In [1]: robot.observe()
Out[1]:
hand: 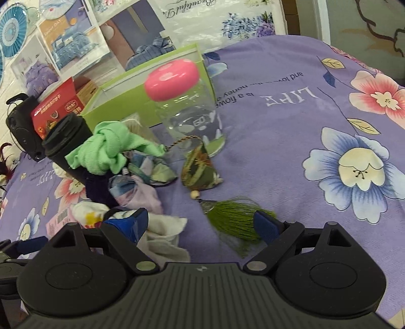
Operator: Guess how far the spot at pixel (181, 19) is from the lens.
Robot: 39.9cm
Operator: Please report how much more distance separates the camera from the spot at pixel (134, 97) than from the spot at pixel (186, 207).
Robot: 9.3cm
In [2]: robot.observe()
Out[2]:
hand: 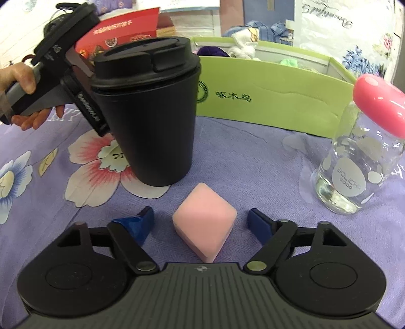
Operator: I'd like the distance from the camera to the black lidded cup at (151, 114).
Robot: 11.3cm
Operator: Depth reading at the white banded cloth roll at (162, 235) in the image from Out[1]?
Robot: 16.0cm
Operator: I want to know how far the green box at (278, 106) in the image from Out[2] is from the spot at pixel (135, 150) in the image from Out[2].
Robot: 17.7cm
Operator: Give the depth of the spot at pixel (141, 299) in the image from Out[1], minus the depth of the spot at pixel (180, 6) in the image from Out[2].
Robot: -27.9cm
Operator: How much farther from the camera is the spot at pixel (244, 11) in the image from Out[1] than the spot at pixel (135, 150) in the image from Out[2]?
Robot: 24.2cm
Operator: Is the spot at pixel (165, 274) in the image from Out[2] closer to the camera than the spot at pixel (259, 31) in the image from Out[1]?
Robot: Yep
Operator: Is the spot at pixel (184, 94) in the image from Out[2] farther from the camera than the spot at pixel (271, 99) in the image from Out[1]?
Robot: Nope
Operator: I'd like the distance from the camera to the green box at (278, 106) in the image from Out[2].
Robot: 21.6cm
